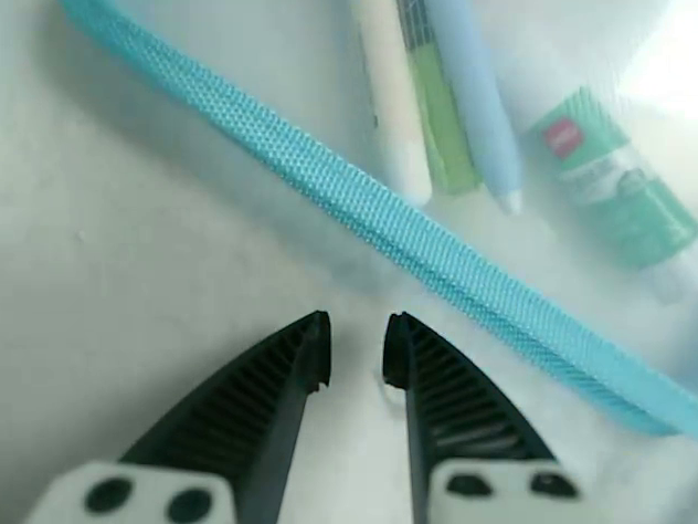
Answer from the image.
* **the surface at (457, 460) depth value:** 8.1 cm
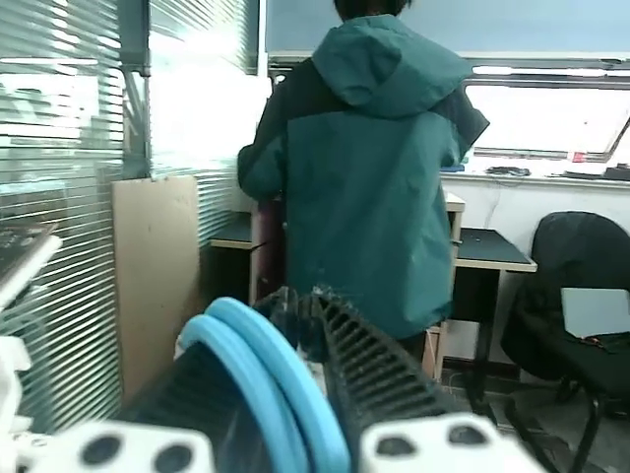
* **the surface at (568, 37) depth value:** 175.6 cm
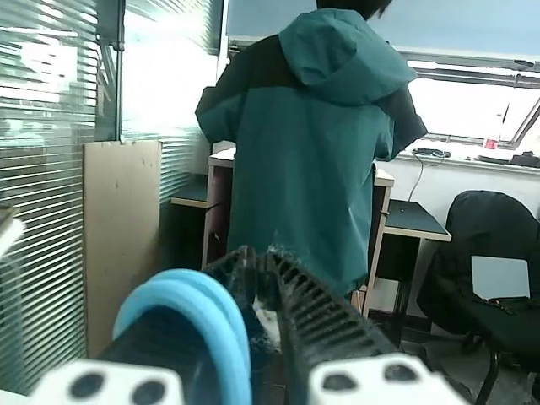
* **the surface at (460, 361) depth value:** 192.2 cm
